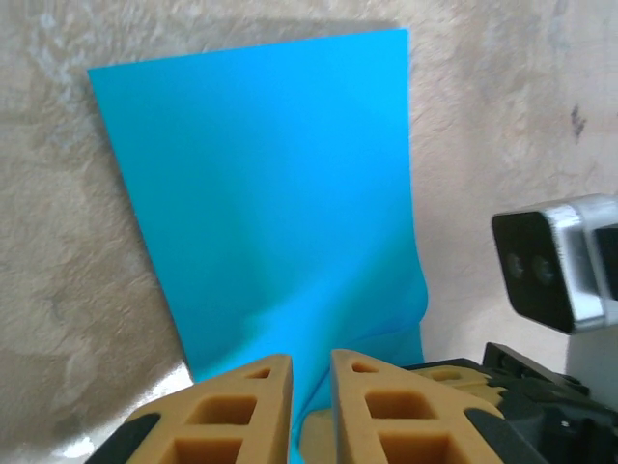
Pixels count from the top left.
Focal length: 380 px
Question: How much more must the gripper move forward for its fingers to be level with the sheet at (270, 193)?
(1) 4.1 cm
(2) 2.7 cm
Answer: (2)

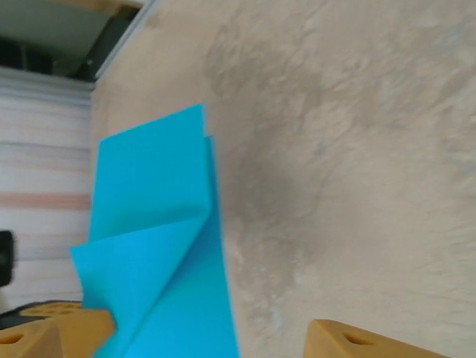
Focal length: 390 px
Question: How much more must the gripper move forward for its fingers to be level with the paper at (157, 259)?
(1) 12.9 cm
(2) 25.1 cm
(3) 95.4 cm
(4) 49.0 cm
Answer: (1)

